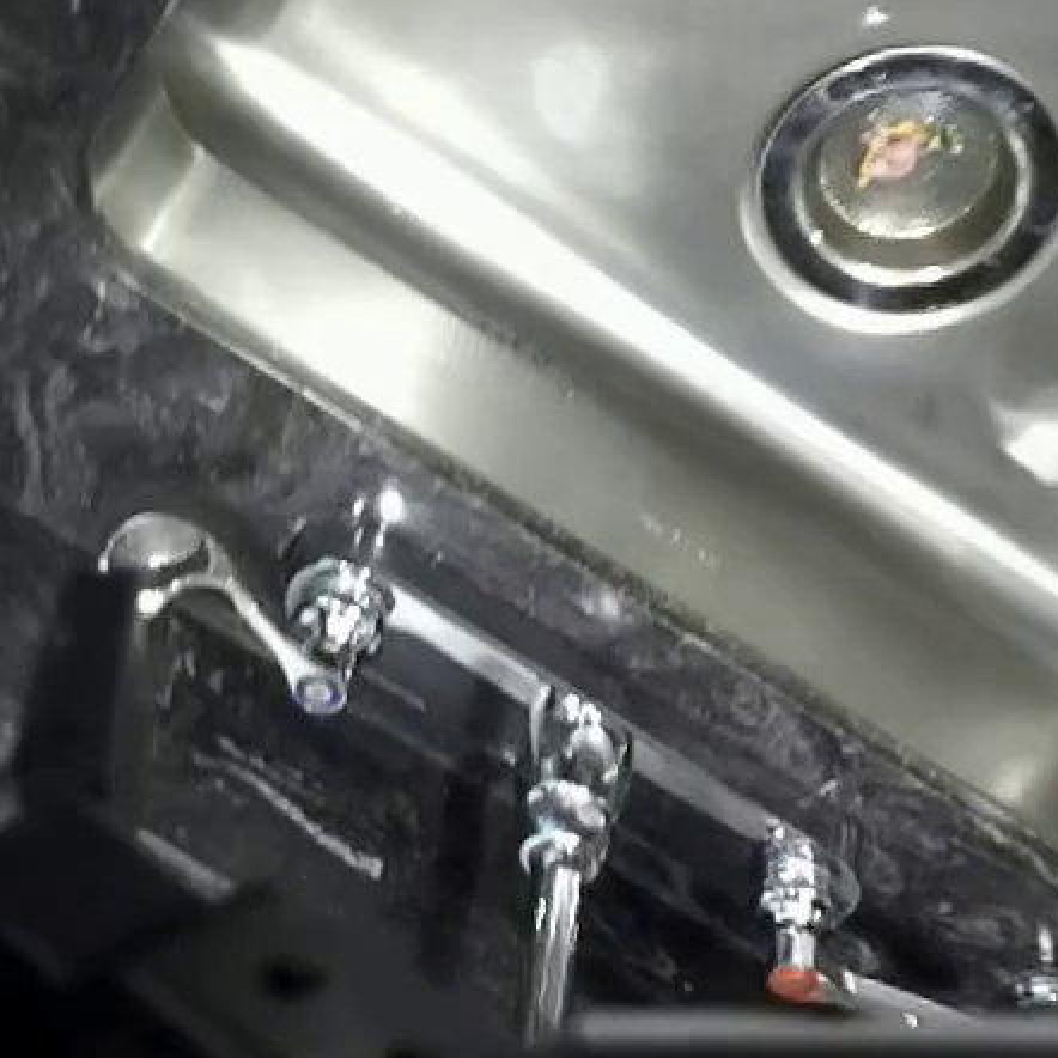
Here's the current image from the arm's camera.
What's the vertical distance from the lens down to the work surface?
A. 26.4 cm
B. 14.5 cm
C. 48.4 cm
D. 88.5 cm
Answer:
C.
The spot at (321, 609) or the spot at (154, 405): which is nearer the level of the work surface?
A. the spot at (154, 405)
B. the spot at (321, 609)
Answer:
A.
